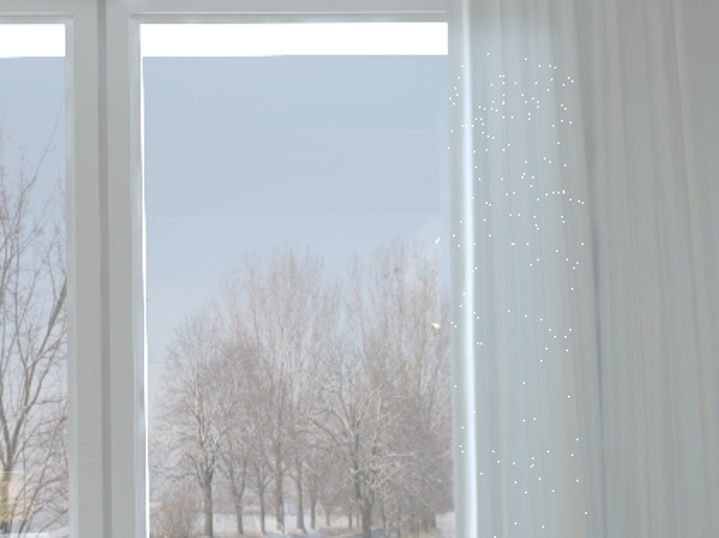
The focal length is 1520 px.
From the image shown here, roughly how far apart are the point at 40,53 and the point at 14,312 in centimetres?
73

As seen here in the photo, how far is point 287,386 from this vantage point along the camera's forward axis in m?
4.21

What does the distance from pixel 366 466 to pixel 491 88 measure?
1.10 metres

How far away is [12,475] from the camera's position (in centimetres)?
414

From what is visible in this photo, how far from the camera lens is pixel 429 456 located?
421 centimetres

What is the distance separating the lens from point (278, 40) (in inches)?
170

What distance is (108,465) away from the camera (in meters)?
4.18

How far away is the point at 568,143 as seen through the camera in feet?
13.6

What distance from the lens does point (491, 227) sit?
417 centimetres

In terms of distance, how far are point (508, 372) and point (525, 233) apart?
38 centimetres

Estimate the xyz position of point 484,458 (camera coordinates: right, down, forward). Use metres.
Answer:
(0.34, 0.51, 4.04)

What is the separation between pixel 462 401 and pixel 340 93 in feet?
3.09

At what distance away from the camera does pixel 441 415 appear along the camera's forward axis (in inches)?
166

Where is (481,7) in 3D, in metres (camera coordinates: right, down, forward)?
(0.34, -0.73, 4.24)

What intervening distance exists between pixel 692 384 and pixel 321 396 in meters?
1.02

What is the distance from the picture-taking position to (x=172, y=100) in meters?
4.28

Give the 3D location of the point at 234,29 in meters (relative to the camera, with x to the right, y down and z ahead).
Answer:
(-0.35, -0.67, 4.32)

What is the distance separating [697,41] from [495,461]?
1324 mm
